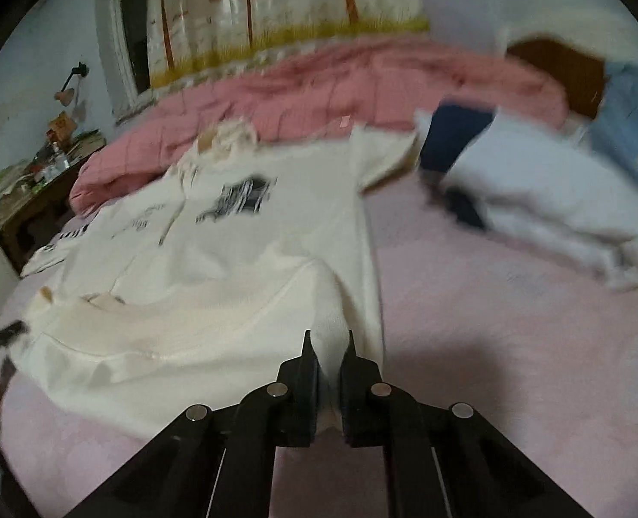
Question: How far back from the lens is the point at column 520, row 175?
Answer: 6.7 in or so.

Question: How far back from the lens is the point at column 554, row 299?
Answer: 5.5 in or so.

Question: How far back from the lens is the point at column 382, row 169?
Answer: 12.7 in or so.

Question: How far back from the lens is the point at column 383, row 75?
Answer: 19.8 in or so.

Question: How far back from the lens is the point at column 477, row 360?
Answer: 4.9 in or so.

